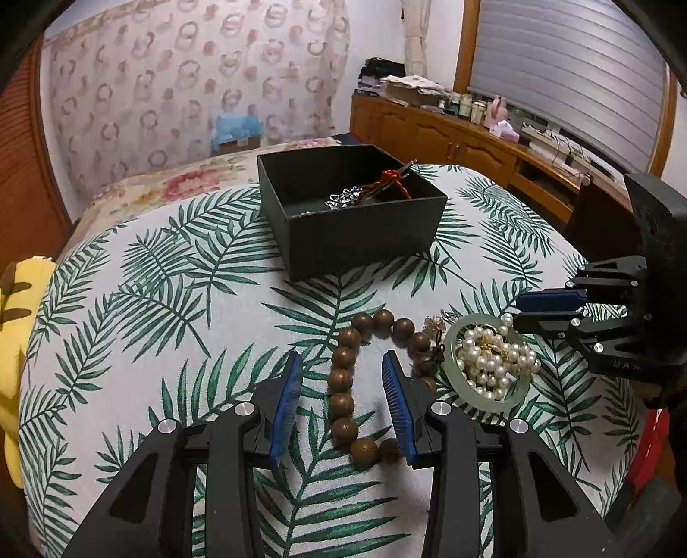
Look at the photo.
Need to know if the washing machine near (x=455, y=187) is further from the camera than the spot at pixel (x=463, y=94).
I can't answer that: there isn't a washing machine in the photo.
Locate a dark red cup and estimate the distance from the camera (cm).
I can't tell, because I don't see any dark red cup.
